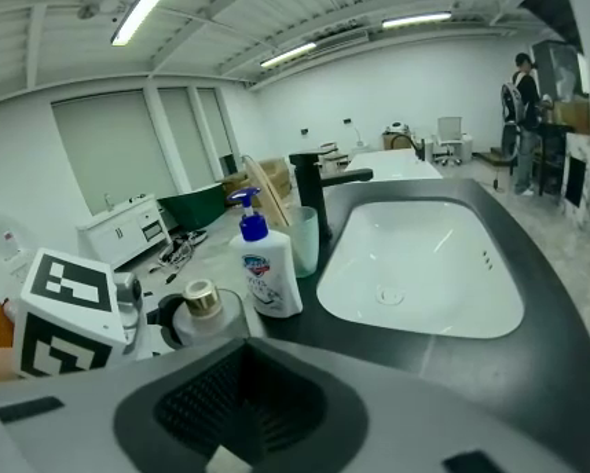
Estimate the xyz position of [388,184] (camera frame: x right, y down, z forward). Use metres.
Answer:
(0.314, -0.168, 0.680)

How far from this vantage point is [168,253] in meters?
2.106

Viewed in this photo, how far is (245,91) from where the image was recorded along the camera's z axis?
14.078 feet

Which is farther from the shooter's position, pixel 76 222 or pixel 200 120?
pixel 200 120

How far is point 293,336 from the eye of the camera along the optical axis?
0.230 m

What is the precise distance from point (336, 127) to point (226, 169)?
100.28 inches

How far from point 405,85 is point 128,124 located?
193.02 inches

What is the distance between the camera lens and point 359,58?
3449 millimetres

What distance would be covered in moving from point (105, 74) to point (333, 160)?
3.936 metres

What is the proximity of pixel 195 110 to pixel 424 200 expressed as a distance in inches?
161.84

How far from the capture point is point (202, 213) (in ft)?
9.074

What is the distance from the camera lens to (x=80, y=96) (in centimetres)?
149.2

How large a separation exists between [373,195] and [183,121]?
380.7cm

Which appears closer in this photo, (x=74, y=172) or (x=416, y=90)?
(x=74, y=172)

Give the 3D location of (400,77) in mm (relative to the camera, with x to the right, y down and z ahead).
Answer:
(2178, -2985, 3375)

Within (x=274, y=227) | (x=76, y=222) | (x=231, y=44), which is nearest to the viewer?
(x=274, y=227)

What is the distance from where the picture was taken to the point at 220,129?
12.559 feet

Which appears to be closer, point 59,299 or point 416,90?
point 59,299

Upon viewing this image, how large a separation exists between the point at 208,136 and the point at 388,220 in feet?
12.688

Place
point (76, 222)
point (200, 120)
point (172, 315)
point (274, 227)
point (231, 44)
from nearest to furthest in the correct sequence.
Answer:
point (172, 315), point (274, 227), point (76, 222), point (231, 44), point (200, 120)

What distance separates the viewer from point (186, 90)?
10.075ft

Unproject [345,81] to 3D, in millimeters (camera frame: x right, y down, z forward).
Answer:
(1177, -3144, 3780)

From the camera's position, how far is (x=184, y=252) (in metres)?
2.103
